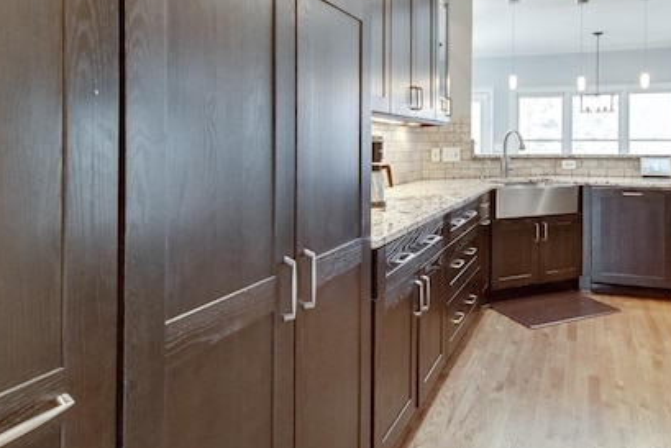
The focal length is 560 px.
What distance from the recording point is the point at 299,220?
1300 mm

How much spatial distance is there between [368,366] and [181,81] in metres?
1.16

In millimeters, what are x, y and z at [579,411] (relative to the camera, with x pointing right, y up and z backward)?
(1131, -863, -2507)

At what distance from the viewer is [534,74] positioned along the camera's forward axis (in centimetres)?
834

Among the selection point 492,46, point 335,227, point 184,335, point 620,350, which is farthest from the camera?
point 492,46

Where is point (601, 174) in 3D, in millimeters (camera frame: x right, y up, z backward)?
(2425, 446, -4815)

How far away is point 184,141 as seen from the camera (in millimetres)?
939

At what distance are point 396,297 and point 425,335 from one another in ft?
1.79

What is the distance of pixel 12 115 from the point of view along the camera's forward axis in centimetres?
67

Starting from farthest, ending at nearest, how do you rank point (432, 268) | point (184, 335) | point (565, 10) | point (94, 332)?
point (565, 10) > point (432, 268) > point (184, 335) > point (94, 332)

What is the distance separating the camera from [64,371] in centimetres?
75

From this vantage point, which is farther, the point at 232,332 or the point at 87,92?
the point at 232,332

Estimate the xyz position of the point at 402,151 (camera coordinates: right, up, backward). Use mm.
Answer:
(518, 550, -4170)

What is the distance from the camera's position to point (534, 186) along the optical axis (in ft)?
14.0

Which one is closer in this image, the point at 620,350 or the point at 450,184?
the point at 620,350

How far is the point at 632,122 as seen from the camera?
7.83m

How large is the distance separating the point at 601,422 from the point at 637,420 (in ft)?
0.55

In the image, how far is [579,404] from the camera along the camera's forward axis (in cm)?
257

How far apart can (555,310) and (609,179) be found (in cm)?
134

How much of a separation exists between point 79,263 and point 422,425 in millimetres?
1986

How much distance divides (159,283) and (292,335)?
47 cm

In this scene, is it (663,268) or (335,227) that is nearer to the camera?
(335,227)

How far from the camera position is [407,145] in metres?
4.27
